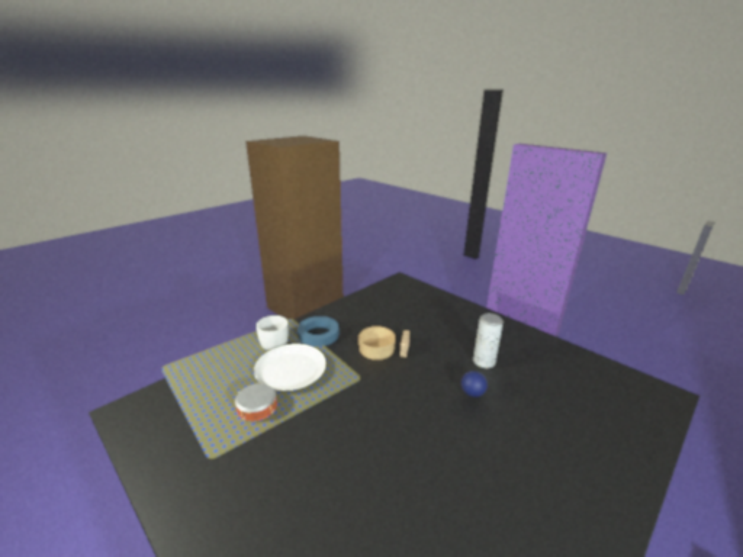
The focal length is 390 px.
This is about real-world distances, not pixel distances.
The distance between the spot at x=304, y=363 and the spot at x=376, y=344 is 20 cm.
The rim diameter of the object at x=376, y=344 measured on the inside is 9 cm.
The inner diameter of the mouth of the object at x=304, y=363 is 17 cm.
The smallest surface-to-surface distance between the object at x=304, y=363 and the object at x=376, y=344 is 10 cm.
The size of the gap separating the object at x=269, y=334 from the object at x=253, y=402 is 16 cm.
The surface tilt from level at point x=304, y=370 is 0°.
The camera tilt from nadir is 63°.
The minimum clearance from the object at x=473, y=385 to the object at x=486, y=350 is 7 cm.
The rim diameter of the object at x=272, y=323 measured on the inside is 7 cm.
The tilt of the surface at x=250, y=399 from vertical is 90°.
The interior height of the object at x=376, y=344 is 3 cm.
